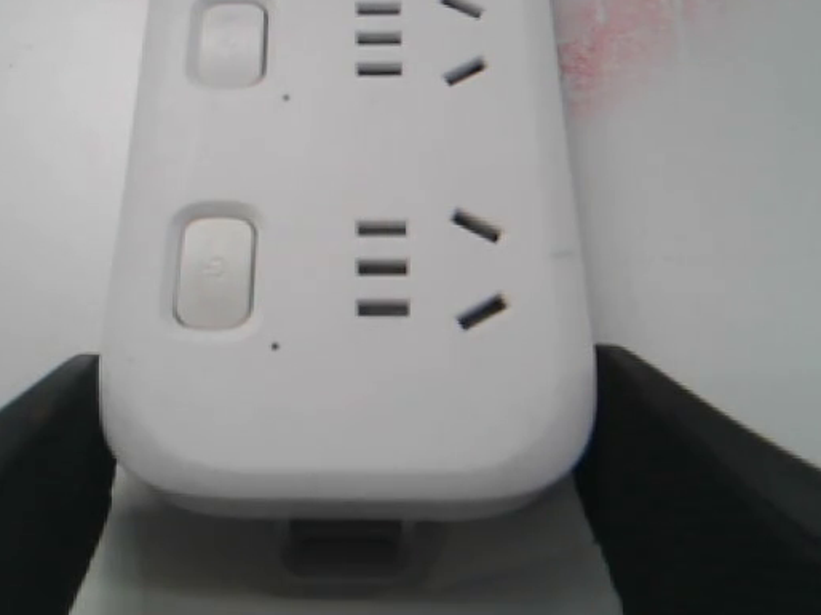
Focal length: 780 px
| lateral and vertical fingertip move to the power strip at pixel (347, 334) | Left: 0.1 centimetres and up: 2.3 centimetres. |
